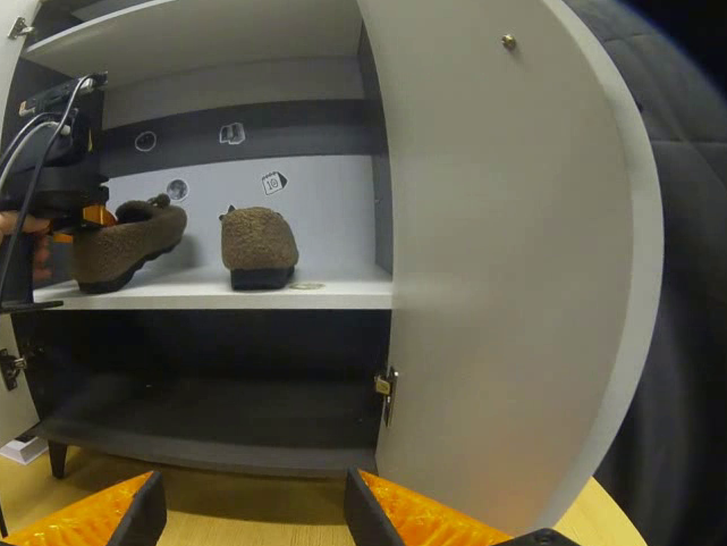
[request] Is the surface at [163, 255] located more distant from the camera compared to the held shoe near [128, 244]?
[reply] yep
[request] how far apart the held shoe near [128, 244] and the surface at [119, 154]
[reply] Straight line: 33.0cm.
[request] depth of the surface at [119, 154]
[reply] Somewhere near 52.1cm.
